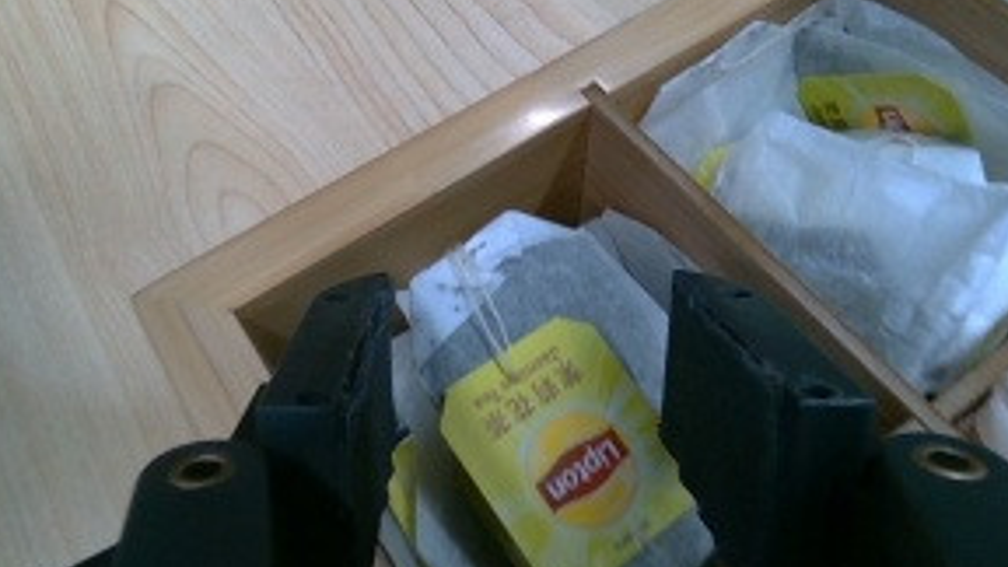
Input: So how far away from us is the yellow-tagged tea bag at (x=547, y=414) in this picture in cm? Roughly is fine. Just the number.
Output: 11
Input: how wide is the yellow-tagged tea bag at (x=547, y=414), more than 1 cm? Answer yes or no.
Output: Yes
